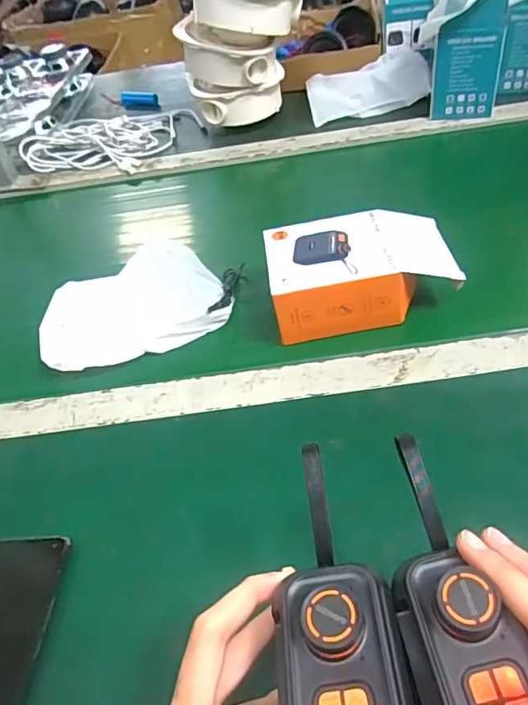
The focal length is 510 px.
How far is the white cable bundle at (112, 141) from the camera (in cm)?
79.6
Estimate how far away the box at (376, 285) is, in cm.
47.6
